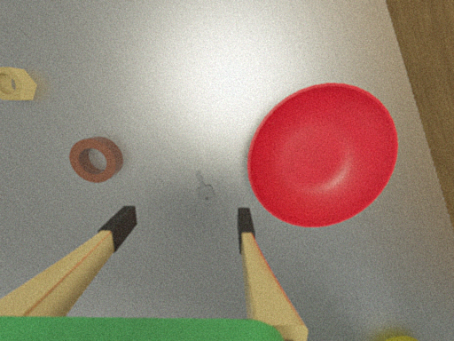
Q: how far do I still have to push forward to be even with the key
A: Still 4.5 in.
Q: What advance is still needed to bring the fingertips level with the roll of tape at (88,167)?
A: 4.2 in or so.
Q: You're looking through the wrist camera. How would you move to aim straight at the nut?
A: About 7.3 in to the left and 4.1 in up.
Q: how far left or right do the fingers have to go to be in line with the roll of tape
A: Something like 5.5 in to the left.
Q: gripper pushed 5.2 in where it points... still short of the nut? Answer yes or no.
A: No.
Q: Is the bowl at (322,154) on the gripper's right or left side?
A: That's right.
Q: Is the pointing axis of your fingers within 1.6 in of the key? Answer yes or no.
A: Yes.
